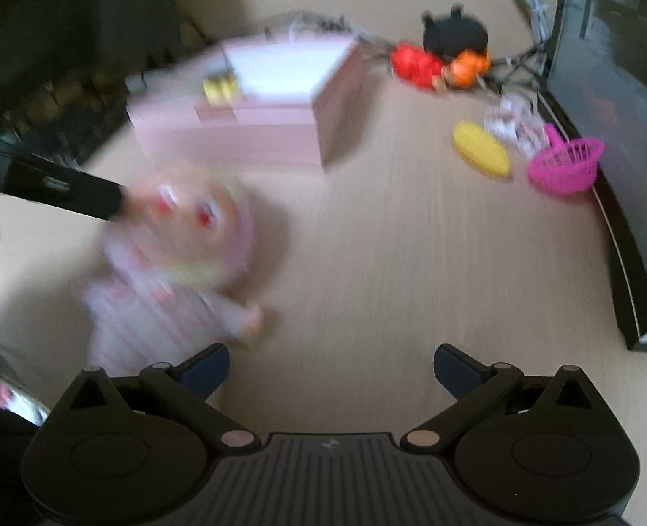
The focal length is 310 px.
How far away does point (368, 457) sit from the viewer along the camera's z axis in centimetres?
5.2

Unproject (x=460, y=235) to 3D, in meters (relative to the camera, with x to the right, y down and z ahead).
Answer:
(0.095, -0.019, 0.204)

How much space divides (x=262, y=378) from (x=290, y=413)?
0.98 inches

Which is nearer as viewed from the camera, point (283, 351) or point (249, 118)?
point (283, 351)

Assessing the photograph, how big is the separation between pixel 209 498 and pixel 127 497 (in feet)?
0.045

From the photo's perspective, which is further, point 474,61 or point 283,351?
point 474,61

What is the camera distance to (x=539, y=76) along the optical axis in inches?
12.53

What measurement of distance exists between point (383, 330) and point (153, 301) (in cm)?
12.4

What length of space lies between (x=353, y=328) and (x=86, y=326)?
0.647ft

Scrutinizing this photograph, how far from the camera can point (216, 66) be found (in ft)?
1.150

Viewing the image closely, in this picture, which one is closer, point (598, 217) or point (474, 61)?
point (598, 217)

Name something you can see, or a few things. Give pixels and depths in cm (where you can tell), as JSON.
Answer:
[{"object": "pink box", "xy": [250, 142], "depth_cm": 25.0}, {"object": "yellow corn-shaped toy", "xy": [480, 148], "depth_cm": 23.3}, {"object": "dark screen", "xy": [613, 113]}, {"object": "magenta basket", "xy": [565, 165], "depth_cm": 18.9}, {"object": "doll", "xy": [178, 248], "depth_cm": 15.5}]

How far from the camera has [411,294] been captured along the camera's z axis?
181 millimetres

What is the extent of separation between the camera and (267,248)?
211 mm

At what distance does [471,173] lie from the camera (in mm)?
242

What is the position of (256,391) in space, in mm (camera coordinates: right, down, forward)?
(-36, 68, 155)

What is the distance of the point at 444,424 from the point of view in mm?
62

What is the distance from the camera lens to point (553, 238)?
195 mm
